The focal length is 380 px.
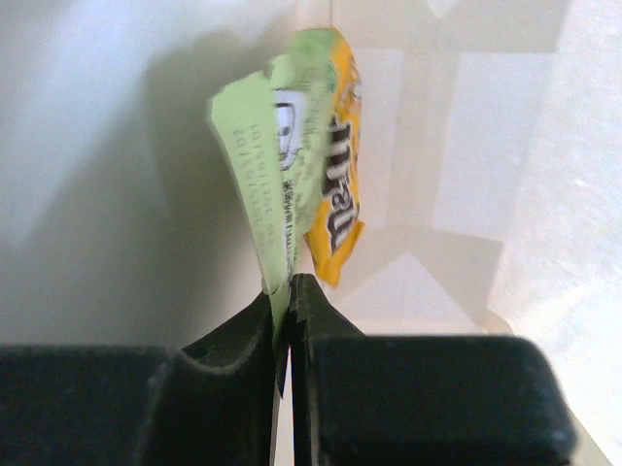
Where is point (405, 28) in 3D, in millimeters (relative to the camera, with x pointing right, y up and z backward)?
(51, 113, -206)

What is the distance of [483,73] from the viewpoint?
0.703 ft

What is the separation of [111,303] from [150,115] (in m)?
0.047

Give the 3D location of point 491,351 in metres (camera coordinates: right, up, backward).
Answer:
(0.016, -0.010, -0.034)

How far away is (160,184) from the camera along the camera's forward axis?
0.332 feet

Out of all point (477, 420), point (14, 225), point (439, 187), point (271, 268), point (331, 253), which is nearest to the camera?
point (477, 420)

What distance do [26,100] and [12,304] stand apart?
3.6 cm

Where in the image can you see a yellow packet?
[340,209]

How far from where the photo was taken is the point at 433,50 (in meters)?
0.210

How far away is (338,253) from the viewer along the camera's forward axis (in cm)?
21.5

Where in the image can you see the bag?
(340, 180)

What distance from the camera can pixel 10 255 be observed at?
0.216 feet

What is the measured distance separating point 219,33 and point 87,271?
0.078m

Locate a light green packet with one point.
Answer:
[270, 165]

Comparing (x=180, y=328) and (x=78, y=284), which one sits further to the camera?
(x=180, y=328)

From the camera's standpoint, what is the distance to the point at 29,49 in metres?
0.062

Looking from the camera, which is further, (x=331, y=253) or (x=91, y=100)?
(x=331, y=253)

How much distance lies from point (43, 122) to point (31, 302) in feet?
0.110

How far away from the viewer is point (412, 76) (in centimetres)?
21.6

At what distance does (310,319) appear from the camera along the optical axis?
94 mm
